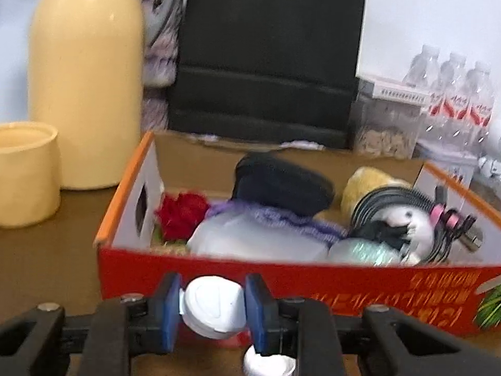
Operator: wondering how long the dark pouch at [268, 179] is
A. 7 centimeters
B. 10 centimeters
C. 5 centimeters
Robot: A. 7 centimeters
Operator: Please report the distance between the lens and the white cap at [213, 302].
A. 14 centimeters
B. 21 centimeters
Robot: A. 14 centimeters
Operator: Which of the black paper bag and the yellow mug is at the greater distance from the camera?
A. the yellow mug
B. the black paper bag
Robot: B. the black paper bag
